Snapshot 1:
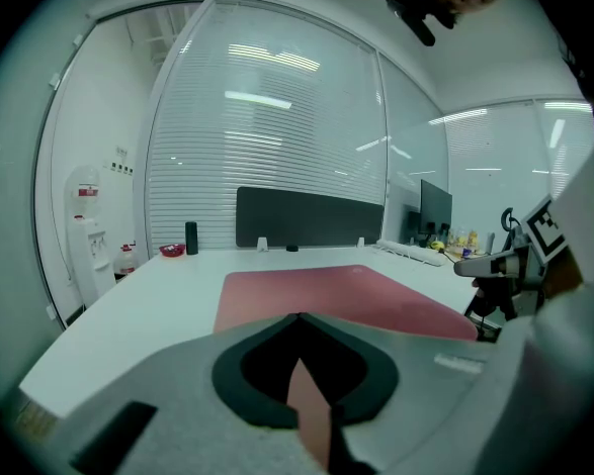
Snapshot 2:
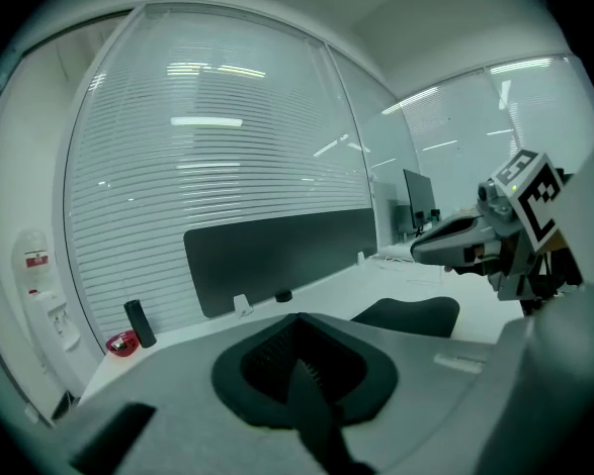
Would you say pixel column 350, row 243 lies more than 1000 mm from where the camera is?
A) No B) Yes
A) No
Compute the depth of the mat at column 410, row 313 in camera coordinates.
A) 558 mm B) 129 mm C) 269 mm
C) 269 mm
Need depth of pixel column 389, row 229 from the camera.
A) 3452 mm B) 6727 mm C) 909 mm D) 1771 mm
C) 909 mm
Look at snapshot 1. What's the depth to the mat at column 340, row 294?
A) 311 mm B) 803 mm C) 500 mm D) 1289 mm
A) 311 mm
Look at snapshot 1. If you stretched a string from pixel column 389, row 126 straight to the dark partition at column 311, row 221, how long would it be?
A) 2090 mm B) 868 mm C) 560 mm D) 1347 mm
B) 868 mm
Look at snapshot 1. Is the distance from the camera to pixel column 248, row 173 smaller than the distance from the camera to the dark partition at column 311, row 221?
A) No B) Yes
B) Yes
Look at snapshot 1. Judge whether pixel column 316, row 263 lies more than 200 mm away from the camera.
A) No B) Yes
B) Yes
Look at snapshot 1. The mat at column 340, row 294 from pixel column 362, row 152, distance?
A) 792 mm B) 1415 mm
A) 792 mm
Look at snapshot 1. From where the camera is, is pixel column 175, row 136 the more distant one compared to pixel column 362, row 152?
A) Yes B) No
B) No
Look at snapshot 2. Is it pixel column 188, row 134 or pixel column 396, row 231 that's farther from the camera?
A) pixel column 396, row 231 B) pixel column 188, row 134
A) pixel column 396, row 231
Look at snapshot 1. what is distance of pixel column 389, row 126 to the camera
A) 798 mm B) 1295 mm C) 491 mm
A) 798 mm
